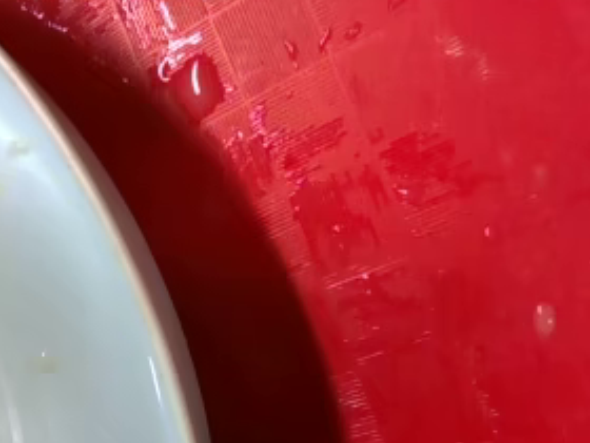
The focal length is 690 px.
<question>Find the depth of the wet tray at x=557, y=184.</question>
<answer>Approximately 3.2 in.</answer>
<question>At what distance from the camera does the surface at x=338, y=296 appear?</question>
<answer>The depth is 3.5 in.</answer>
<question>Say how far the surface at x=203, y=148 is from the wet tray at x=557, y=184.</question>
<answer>That's roughly 1.7 in.</answer>
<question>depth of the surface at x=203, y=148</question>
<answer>The depth is 3.7 in.</answer>
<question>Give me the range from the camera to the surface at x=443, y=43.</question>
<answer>I'd estimate 3.3 in.</answer>
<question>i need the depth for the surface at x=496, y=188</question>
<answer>Its depth is about 3.2 in.</answer>
